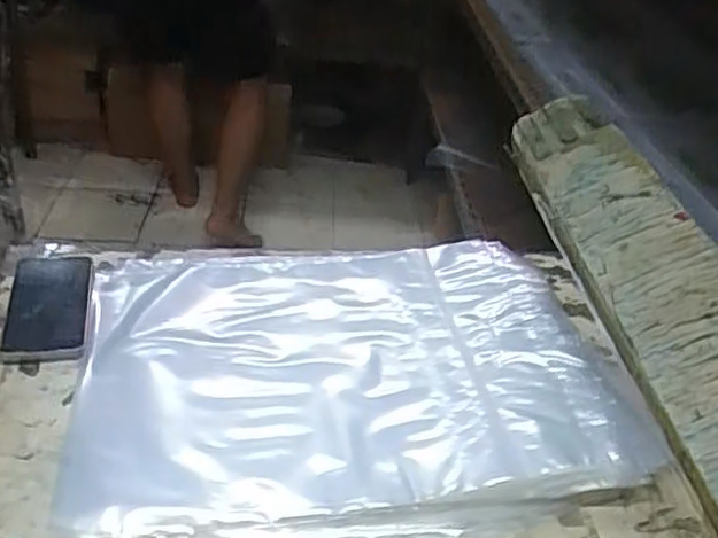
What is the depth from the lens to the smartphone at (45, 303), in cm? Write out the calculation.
Opposite edges: (48, 256), (48, 360)
Physical size parallel to the image plane ≈ 11.0 cm
Apparent size = 360 − 256 = 104 px
Focal length ≈ 740 px
Depth = focal length × physical size / apparent size = 740 × 11.0 / 104 = 78.3 cm
